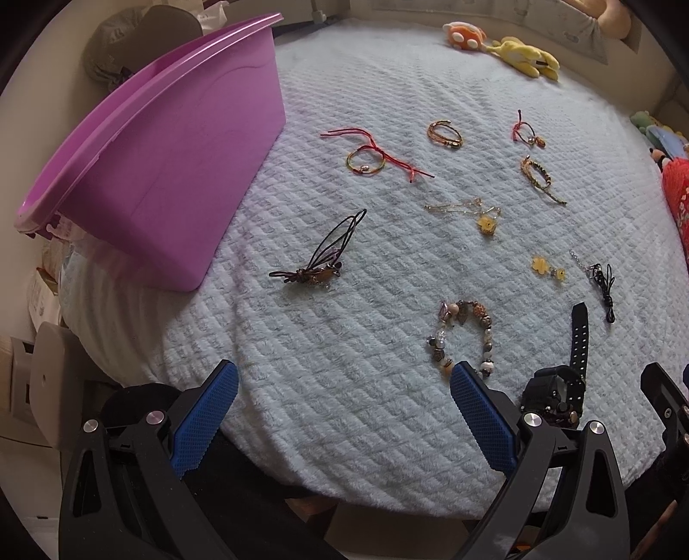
Input: At what distance from the camera does the purple plastic bin @ column 172, row 172 appear in inches? Answer in a sentence.
Output: From where the picture was taken, the purple plastic bin @ column 172, row 172 is about 6.1 inches away.
Input: Who's farther from the camera here, point column 134, row 407 or point column 473, row 418? Answer in a sentence.
Output: Comparing point column 473, row 418 and point column 134, row 407, the more distant object is point column 134, row 407.
Input: What distance separates point column 290, row 284 from the camera in inches? Answer in a sentence.
Output: Seen from the camera, point column 290, row 284 lies at a depth of 9.2 inches.
Input: How far away from the viewer does point column 290, row 344 sit in inches? Answer in a sentence.
Output: The range from the camera to point column 290, row 344 is 8.4 inches.
